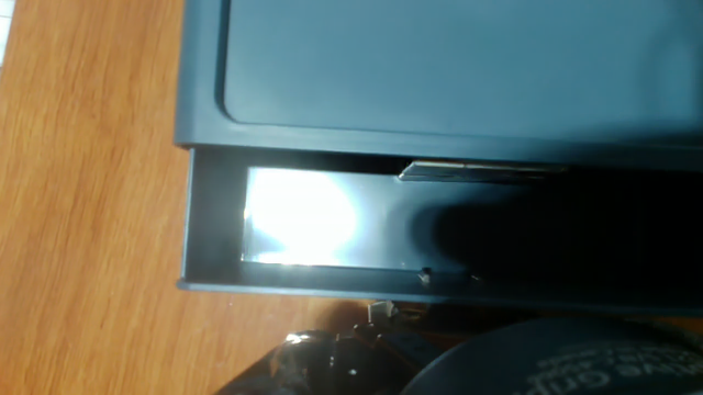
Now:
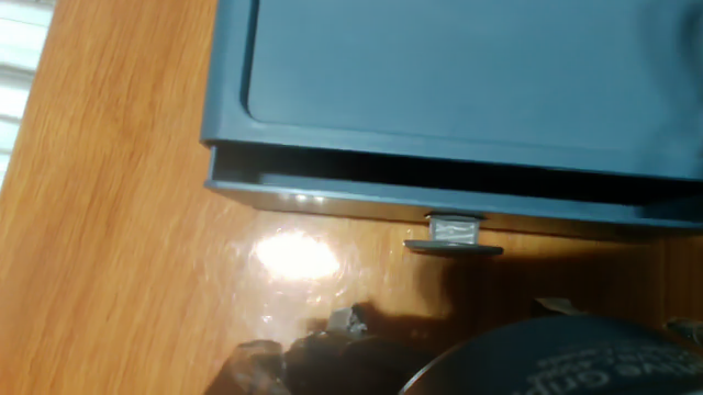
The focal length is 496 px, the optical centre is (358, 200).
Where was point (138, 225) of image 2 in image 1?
[126, 227]
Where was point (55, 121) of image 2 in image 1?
[28, 119]
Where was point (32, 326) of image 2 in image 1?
[23, 337]
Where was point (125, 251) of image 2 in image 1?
[114, 255]
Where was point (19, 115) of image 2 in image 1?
out of view
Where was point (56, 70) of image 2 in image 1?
[24, 64]
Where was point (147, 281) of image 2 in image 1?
[140, 285]
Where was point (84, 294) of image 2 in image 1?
[74, 302]
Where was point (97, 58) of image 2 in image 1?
[67, 49]
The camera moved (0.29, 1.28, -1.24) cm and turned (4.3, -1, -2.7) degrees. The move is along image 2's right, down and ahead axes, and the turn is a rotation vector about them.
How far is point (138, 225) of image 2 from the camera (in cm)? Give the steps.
In image 1: (126, 227)
Lens distortion: small
Corrected for the turn = (126, 227) rotated by (-4.3, 1, 2.7) degrees = (133, 253)
Disparity in y = 253 − 225 = 28 px
Pixels from centre = 253 − 200 = 53 px
Depth = (focal length × move down − pixels from centre × move ahead) ÷ disparity = (496 × 1.28 − 53 × (-1.24)) ÷ 28 = (634.88 − (-65.72)) ÷ 28 = 700.6 ÷ 28 = 25.0 cm
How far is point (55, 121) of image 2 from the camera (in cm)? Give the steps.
In image 1: (28, 119)
Lens distortion: small
Corrected for the turn = (28, 119) rotated by (-4.3, 1, 2.7) degrees = (47, 143)
Disparity in y = 143 − 121 = 22 px
Pixels from centre = 143 − 200 = -57 px
Depth = (focal length × move down − pixels from centre × move ahead) ÷ disparity = (496 × 1.28 − (-57) × (-1.24)) ÷ 22 = (634.88 − 70.68) ÷ 22 = 564.2 ÷ 22 = 25.6 cm
